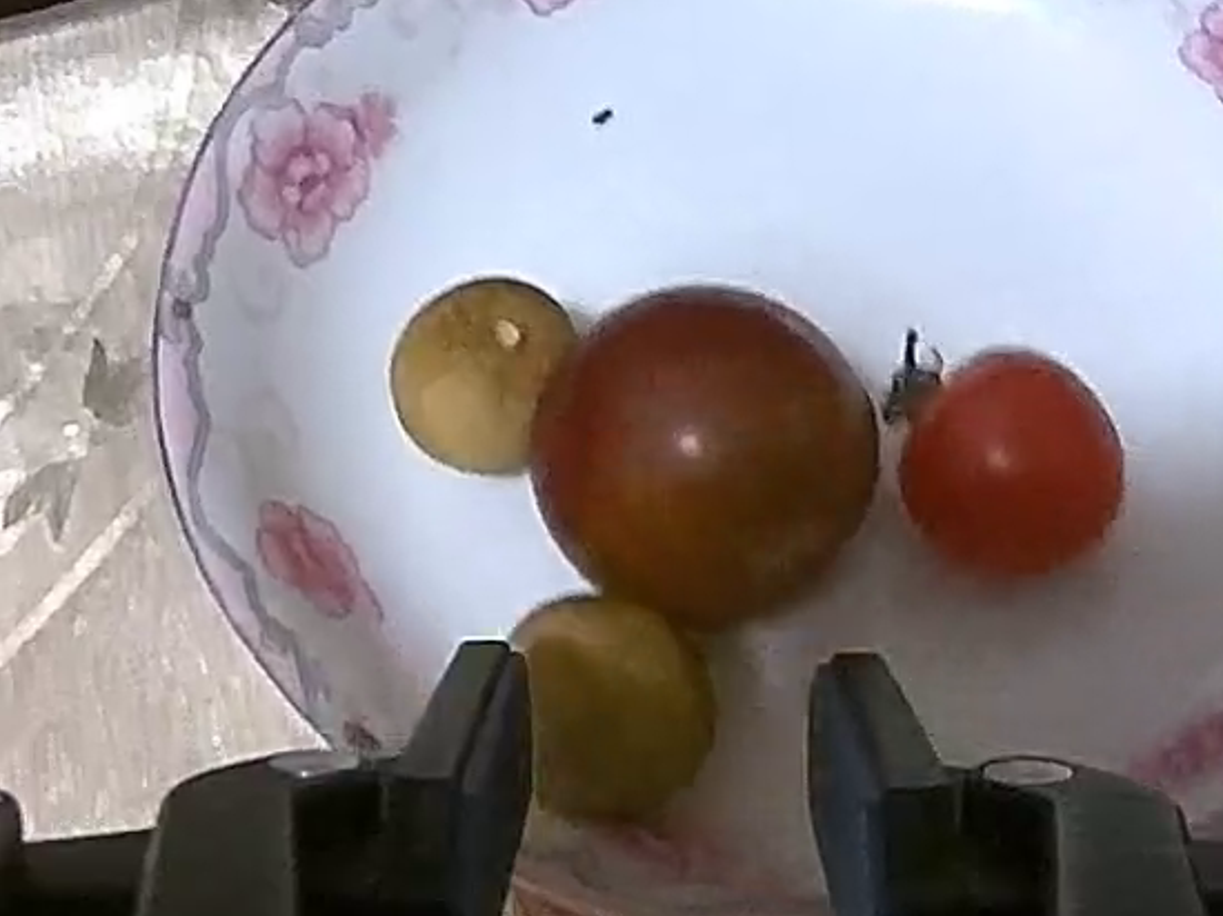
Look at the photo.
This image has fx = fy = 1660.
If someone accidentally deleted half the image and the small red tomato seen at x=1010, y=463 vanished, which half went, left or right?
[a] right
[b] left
[a] right
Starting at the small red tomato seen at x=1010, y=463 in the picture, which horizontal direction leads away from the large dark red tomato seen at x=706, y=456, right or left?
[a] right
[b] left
[a] right
